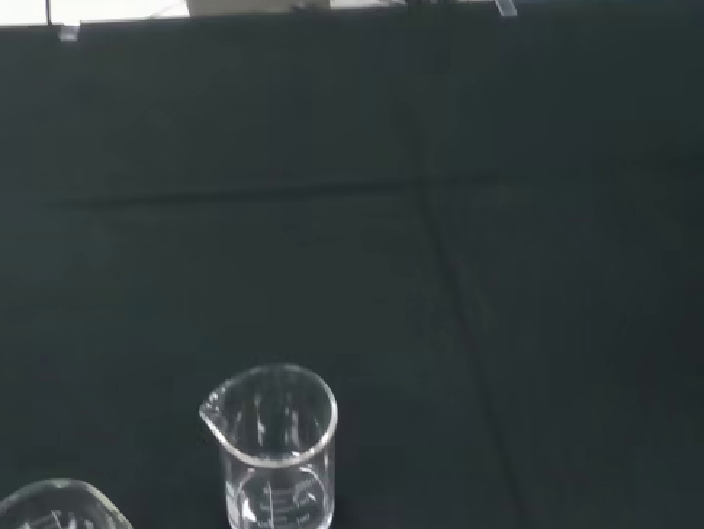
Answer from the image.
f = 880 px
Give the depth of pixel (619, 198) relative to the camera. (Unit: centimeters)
77.2 centimetres.
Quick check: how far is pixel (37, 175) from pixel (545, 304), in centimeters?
45.0 centimetres.
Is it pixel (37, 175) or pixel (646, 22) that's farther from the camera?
Pixel (646, 22).
